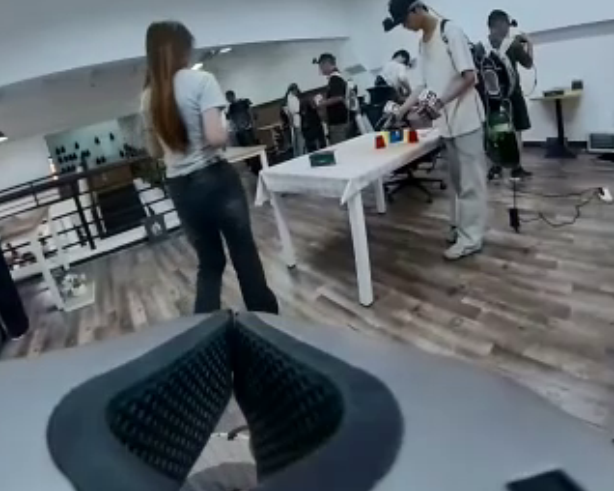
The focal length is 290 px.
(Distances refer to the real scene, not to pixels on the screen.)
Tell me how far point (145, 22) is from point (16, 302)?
373.5 cm

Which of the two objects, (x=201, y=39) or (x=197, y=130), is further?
(x=201, y=39)

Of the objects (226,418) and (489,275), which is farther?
(489,275)

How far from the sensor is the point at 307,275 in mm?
2377

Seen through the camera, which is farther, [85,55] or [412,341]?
[85,55]

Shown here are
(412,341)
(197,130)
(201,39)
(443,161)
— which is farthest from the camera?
(443,161)

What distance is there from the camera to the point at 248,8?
141.03 inches

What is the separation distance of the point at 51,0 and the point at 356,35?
221.44 inches

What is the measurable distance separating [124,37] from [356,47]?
471.0 centimetres

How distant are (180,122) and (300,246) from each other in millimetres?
1826

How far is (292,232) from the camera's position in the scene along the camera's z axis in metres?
3.163

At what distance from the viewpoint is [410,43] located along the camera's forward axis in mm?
4607

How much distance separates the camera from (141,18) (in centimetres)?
261.6

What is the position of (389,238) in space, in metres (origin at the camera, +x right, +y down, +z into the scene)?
(0.739, -0.048, 2.716)

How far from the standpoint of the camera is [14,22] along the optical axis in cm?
158.1

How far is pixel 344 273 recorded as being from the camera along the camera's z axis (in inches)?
91.61

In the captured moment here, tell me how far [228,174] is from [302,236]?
67.68 inches

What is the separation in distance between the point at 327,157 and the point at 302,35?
4029 mm

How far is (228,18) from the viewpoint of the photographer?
3426mm

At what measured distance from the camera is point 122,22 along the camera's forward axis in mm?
2470

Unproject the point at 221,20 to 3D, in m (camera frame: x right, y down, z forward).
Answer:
(-1.141, -3.346, 3.354)

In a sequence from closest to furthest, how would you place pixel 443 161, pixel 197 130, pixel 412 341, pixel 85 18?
pixel 197 130 < pixel 412 341 < pixel 85 18 < pixel 443 161

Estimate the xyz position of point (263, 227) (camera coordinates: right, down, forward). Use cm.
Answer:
(-50.7, -20.8, 344.2)
